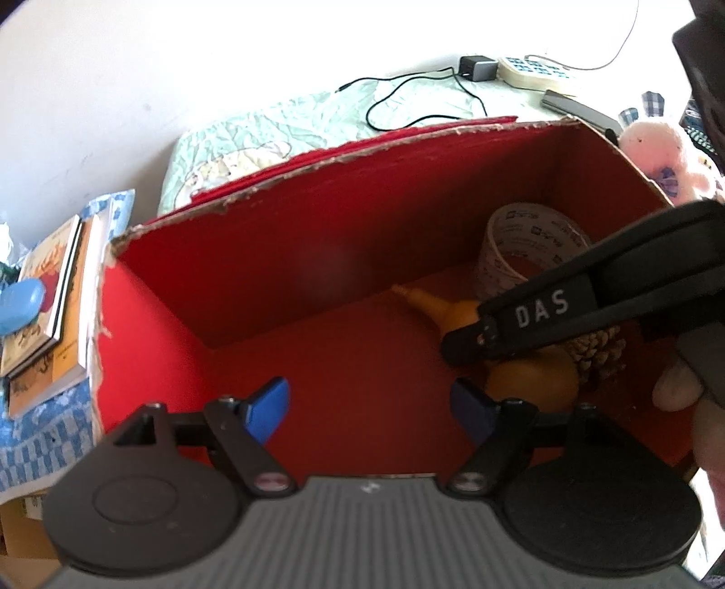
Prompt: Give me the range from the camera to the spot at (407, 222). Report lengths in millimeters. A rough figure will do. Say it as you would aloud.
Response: one hundred ninety-five millimetres

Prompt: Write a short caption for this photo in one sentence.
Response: A black gripper reaches towards an open box with a bright red interior and a few objects inside.

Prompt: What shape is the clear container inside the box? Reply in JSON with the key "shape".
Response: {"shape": "cylinder"}

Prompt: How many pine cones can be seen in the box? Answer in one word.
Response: One

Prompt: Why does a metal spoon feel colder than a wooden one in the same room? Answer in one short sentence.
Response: Metal conducts heat away from your hand faster than wood does.

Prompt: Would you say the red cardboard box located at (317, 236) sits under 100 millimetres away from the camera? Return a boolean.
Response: false

